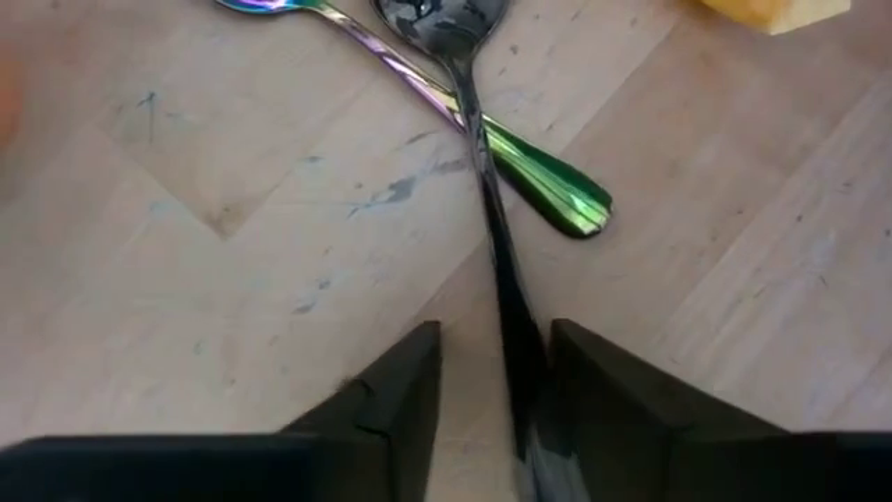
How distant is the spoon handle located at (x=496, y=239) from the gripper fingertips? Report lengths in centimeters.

~2.3 cm

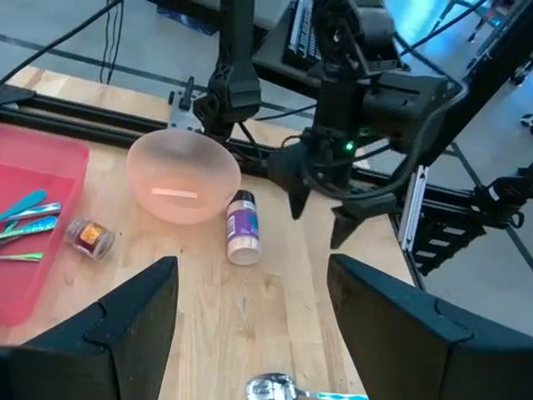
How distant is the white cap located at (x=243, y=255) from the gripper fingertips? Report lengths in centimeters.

~40.5 cm

